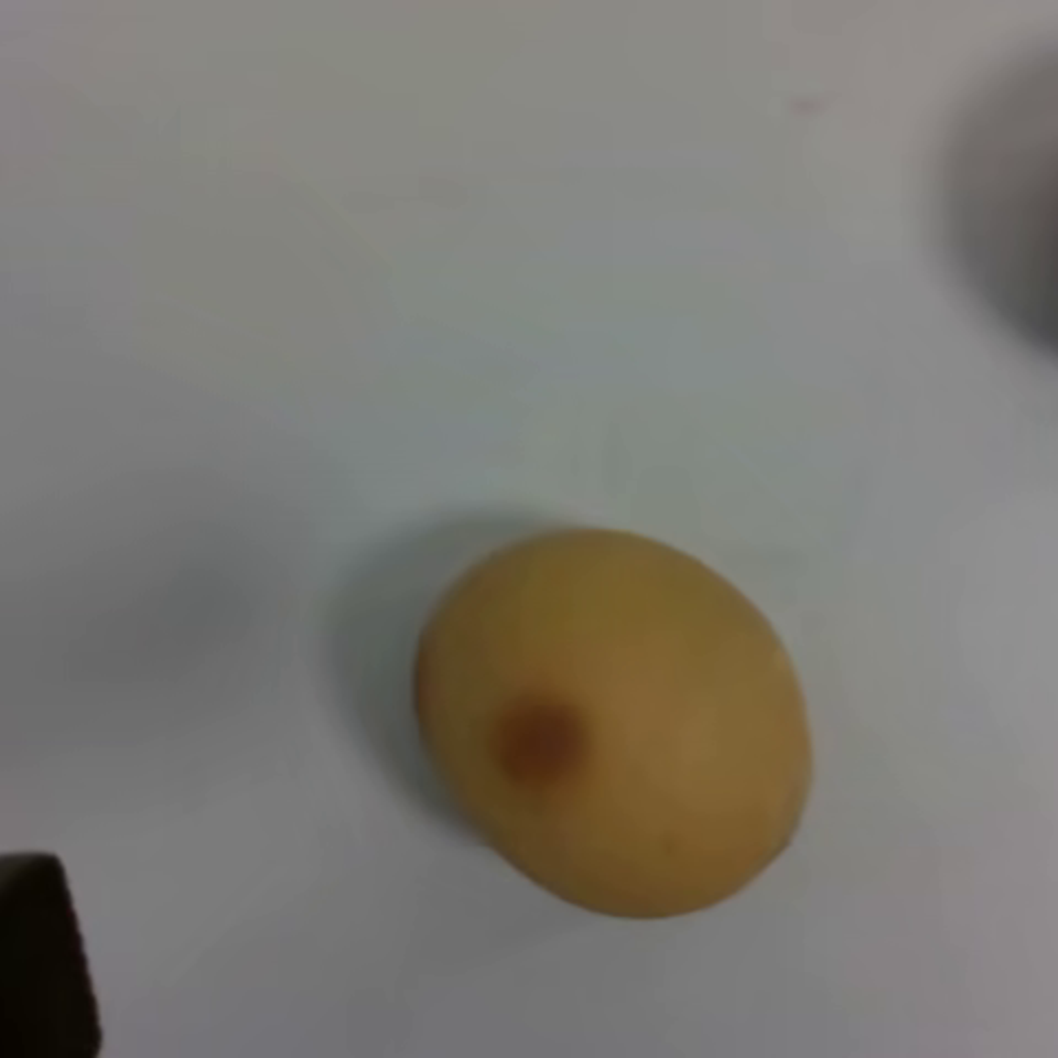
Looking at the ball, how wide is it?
About 3.1 in
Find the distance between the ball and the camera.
About 9.2 in
